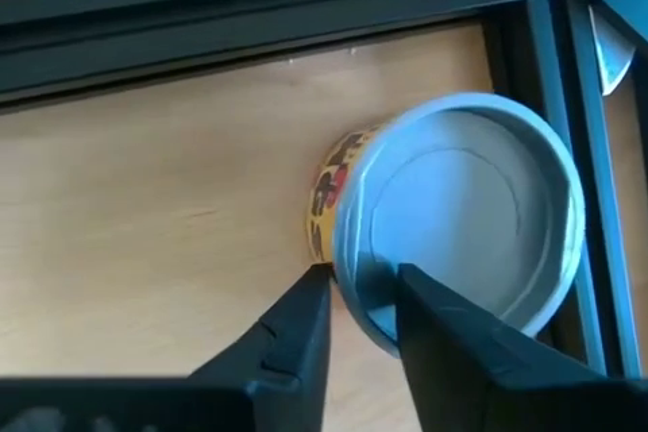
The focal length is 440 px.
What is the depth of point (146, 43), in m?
0.102
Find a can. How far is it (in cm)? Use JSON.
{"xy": [446, 195], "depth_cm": 10.8}
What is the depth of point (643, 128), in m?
0.151
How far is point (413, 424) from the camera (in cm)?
14.5
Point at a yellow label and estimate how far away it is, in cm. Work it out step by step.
Position in the image: (331, 173)
Edge pixels: (311, 251), (357, 133)
Apparent span = √((357 − 311)² + (251 − 133)²) = 127 px
Physical span ≈ 3.4 cm
Depth = focal length × physical span ÷ apparent span = 440 × 3.4 ÷ 127 = 11.8 cm
